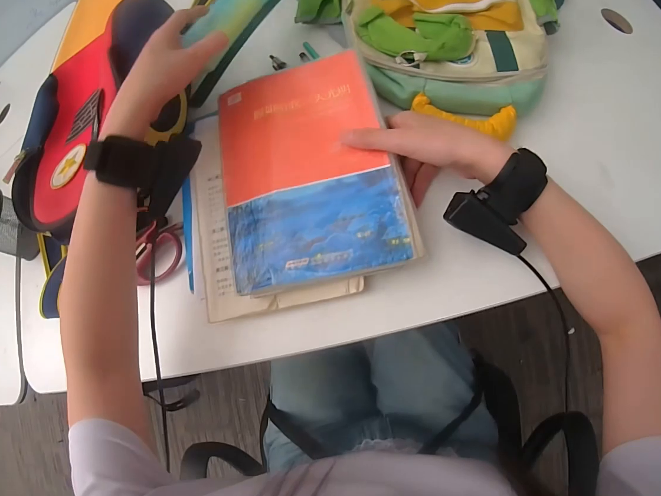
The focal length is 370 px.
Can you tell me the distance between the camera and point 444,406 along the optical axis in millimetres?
445

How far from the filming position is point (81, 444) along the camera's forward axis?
17.6 cm

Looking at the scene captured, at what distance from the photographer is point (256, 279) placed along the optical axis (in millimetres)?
288

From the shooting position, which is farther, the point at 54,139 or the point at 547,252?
the point at 54,139

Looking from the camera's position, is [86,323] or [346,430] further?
[346,430]

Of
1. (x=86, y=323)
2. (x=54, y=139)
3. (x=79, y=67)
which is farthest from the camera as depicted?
(x=79, y=67)

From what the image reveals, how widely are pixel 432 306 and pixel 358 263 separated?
8.1 cm

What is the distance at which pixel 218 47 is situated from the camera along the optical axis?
0.26 metres

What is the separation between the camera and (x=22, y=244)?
424 millimetres

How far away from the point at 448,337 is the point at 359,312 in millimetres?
262

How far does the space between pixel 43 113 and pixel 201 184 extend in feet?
0.99

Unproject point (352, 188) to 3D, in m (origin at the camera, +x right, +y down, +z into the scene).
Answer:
(0.018, -0.049, 0.293)

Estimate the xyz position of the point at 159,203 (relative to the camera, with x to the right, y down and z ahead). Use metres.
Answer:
(-0.133, -0.037, 0.261)

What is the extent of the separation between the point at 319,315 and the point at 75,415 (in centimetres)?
22.1

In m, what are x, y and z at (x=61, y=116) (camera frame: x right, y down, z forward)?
(-0.371, -0.196, 0.384)

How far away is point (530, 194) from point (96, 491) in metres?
0.37

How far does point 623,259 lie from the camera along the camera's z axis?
23.2 centimetres

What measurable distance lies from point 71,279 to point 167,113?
210 mm

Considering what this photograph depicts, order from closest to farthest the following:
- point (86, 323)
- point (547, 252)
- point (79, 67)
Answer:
1. point (86, 323)
2. point (547, 252)
3. point (79, 67)

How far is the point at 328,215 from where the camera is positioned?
291 mm

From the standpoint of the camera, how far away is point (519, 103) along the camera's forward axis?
0.30 m

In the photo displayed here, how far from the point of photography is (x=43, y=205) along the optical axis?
1.055ft
